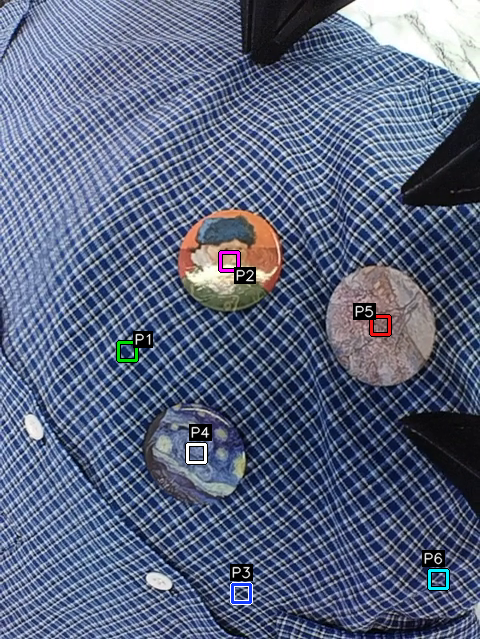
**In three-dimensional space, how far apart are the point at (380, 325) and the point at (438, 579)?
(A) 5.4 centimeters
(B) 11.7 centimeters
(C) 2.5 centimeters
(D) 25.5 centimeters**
B

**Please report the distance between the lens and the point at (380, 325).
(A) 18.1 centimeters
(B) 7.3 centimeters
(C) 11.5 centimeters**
C

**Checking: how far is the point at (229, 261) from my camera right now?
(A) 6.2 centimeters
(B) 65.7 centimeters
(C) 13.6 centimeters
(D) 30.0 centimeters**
C

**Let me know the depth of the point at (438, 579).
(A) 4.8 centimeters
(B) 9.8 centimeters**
B

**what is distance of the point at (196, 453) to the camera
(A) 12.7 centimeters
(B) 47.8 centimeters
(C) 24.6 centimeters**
A

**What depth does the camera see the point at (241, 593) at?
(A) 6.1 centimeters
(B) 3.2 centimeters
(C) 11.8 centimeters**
C

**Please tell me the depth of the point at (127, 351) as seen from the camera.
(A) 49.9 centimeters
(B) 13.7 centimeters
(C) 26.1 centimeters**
B

